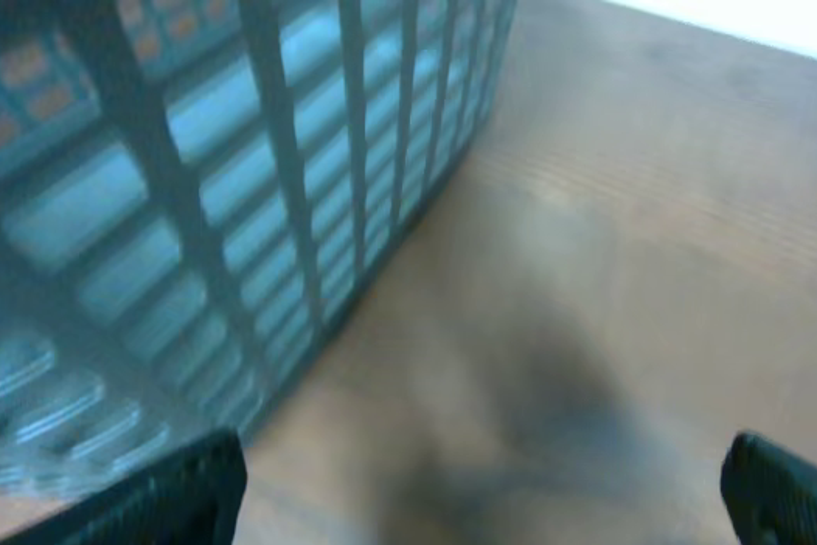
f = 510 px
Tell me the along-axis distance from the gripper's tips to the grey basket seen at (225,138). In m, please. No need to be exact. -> Approx. 0.05 meters.
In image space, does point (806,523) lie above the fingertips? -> No.
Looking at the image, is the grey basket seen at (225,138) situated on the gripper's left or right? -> Left, I think.
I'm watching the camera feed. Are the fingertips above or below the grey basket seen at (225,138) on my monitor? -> In the photo, the fingertips are below the grey basket seen at (225,138).
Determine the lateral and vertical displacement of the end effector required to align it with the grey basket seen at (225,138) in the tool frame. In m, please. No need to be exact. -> The gripper should go 0.06 meters left and 0.05 meters up.
